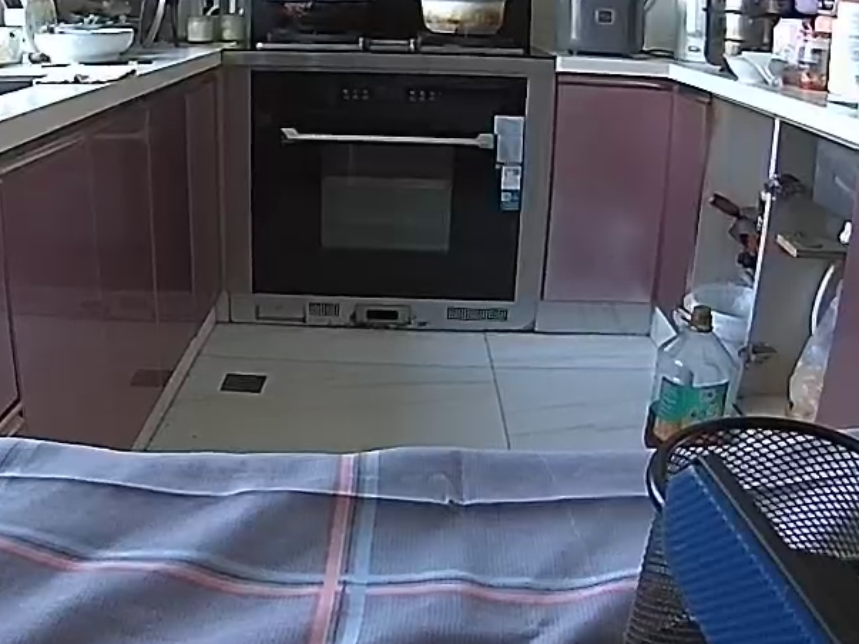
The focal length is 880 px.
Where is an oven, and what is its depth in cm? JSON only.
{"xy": [393, 178], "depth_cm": 240.5}
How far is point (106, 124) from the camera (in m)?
1.45
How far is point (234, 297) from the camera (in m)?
2.54
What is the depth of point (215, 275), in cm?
248.7
